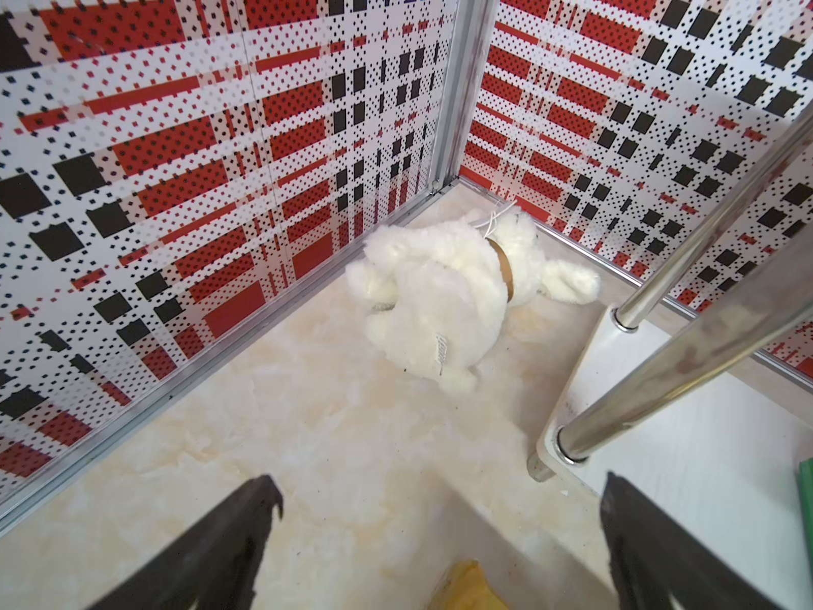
The left/right gap between the gripper fingers and the plush toy at (442, 295) measures 9 mm to the right.
For the fingertips to be even with the plush toy at (442, 295), the arm must advance 195 mm.
